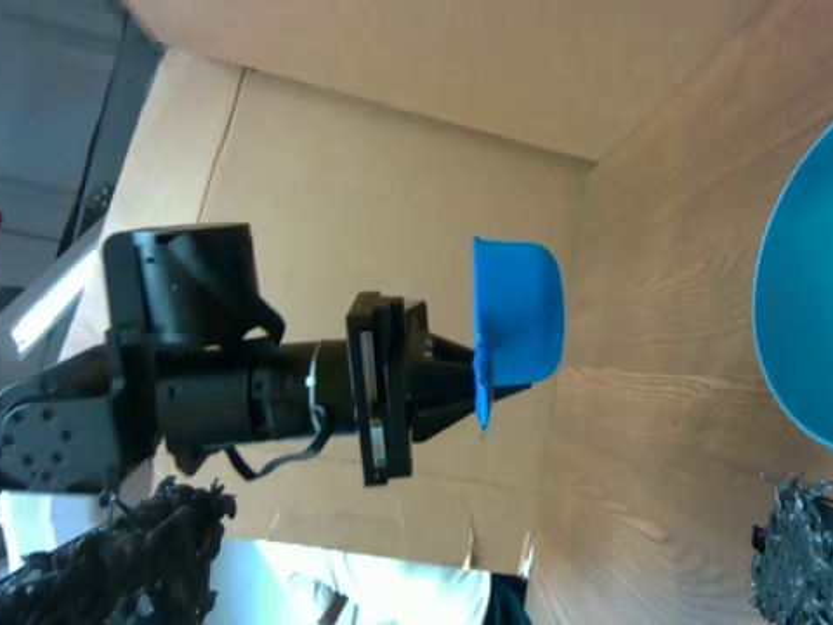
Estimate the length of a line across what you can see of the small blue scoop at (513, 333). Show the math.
Real size ≈ 4.7 cm
Edges: (476, 333), (563, 333)
Size in the image = 563 - 476 = 87 px
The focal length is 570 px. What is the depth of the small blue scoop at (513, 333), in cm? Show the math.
Distance from the camera = focal length × real size / size in the image = 570 × 4.7 / 87 = 30.8 cm
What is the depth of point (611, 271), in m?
0.832
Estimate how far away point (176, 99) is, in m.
0.802
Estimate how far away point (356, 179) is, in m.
0.893
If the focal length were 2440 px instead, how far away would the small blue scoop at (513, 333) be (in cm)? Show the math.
Distance from the camera = focal length × real size / size in the image = 2440 × 4.7 / 87 = 131.8 cm
